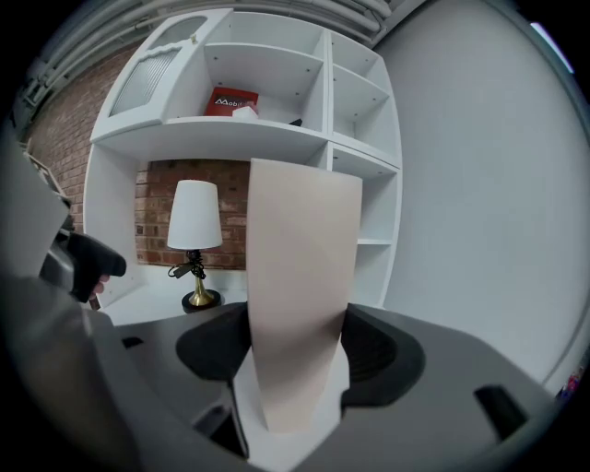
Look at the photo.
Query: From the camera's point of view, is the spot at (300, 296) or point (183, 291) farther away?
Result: point (183, 291)
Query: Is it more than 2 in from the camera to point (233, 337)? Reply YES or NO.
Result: YES
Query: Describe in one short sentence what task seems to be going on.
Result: A gripper is holding a pale, flat-sided object in front of a white shelving unit, perhaps to place it there.
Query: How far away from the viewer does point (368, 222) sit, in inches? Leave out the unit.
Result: 20.9
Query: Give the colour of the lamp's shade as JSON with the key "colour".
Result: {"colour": "white"}
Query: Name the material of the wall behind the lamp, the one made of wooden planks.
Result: It's brick, not wooden planks.
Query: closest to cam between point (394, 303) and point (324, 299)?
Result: point (324, 299)
